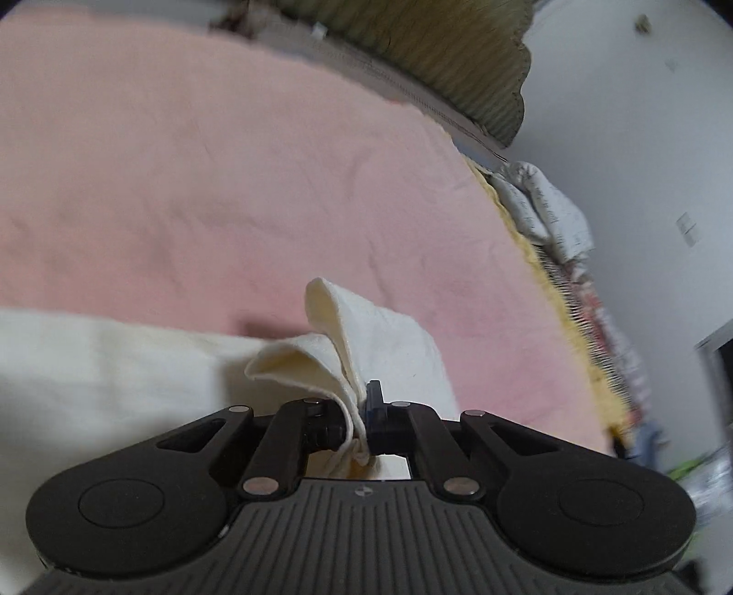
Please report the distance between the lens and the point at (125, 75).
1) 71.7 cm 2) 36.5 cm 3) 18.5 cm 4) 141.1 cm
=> 3
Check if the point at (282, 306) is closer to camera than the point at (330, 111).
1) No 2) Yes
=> 2
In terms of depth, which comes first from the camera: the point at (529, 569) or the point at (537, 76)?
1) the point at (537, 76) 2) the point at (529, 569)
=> 2
